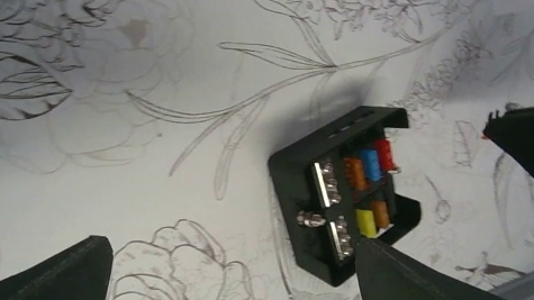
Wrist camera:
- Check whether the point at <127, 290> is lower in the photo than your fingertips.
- yes
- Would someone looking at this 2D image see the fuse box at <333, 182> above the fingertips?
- yes
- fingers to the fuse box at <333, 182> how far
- 0.125 meters
